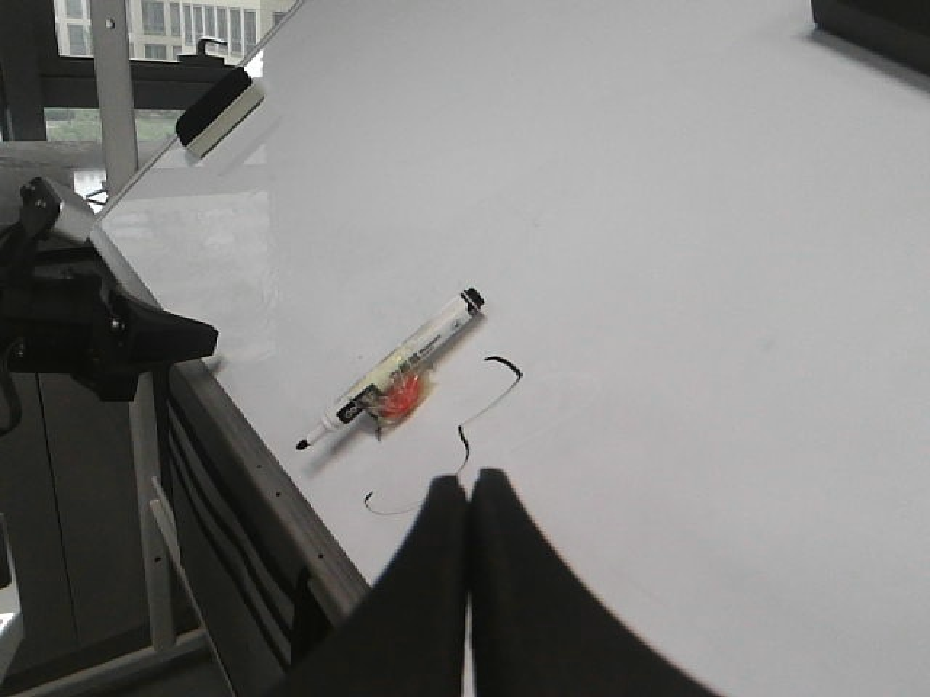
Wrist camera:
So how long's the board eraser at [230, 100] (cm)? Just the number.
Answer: 11.0
